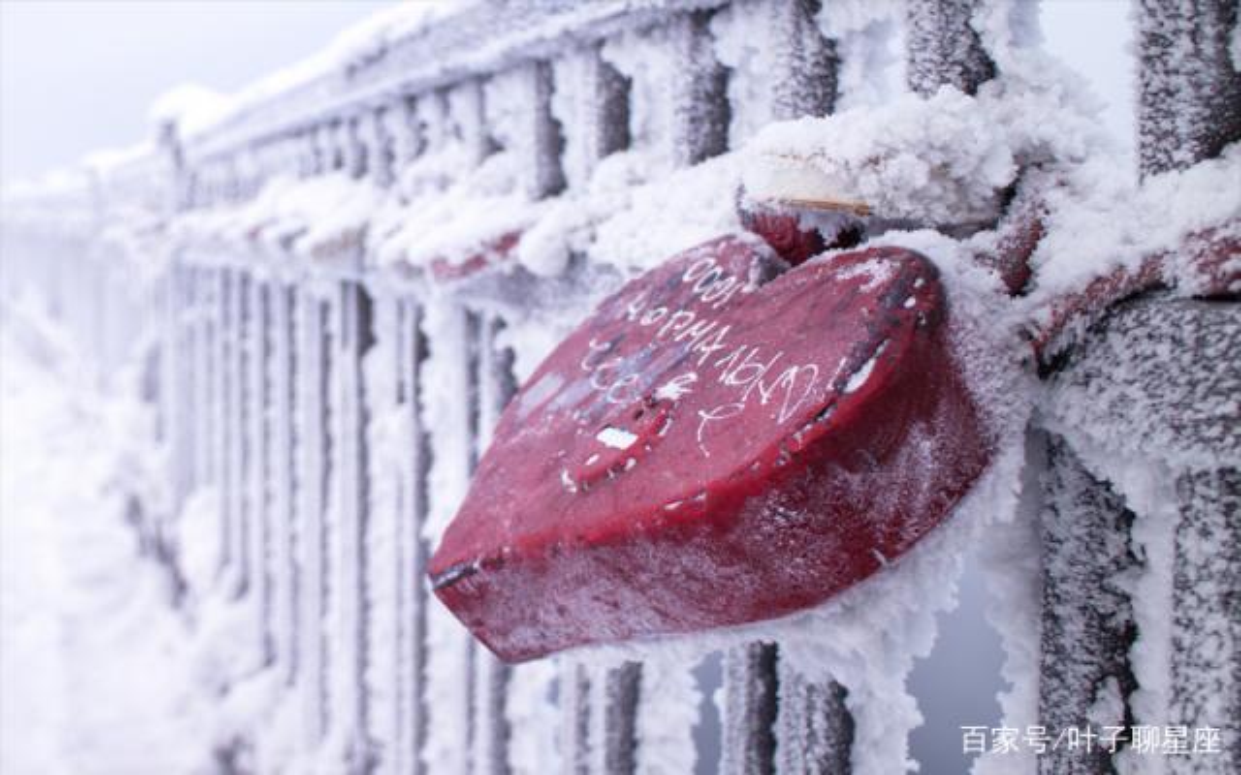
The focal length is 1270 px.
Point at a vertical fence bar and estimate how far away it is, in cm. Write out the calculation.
Location: (351, 522)
Opposite edges: (351, 281), (351, 770)
Apparent span = 770 - 281 = 489 px
Actual span ≈ 17.0 cm
Distance from the camera = focal length · actual span / apparent span = 1270 · 17.0 / 489 = 44.2 cm
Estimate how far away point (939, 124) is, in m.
0.211
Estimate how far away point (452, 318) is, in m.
0.369
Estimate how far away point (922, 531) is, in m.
0.201
